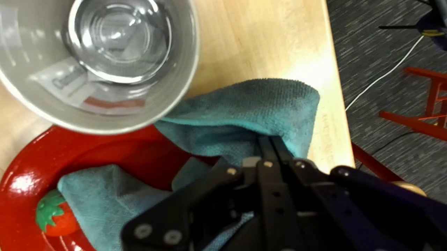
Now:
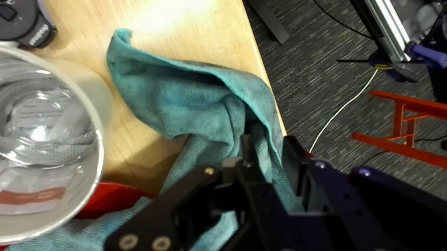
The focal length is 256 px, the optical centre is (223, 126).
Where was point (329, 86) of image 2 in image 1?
[360, 60]
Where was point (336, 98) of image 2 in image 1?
[367, 73]
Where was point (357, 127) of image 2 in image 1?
[385, 105]
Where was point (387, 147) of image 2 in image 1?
[417, 128]
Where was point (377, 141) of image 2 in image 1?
[406, 120]
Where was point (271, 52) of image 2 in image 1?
hidden
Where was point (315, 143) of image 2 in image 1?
hidden
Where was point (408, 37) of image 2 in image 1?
out of view
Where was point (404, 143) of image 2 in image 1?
[435, 124]
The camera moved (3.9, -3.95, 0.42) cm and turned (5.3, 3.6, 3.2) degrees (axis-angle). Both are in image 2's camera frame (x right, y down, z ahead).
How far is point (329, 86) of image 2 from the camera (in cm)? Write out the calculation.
Match in image 1: (360, 60)
Lens distortion: small
With the camera's turn undone = (360, 60) rotated by (-5.3, -3.6, -3.2) degrees = (334, 80)
Shift in y = 80 - 86 = -6 px, too small to triangulate
Depth by eye ≈ 147.6 cm
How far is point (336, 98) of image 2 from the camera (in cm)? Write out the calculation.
Match in image 1: (367, 73)
Lens distortion: small
With the camera's turn undone = (367, 73) rotated by (-5.3, -3.6, -3.2) degrees = (342, 91)
Shift in y = 91 - 98 = -7 px, too small to triangulate
Depth by eye ≈ 150.7 cm
